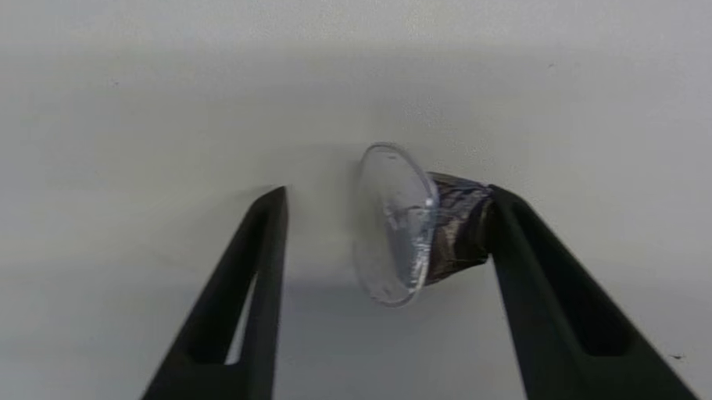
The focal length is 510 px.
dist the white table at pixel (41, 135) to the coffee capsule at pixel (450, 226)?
0.102 m

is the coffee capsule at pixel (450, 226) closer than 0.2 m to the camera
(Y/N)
Y

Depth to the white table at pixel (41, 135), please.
0.124 m

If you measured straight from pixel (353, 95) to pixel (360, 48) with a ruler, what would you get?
0.011 m

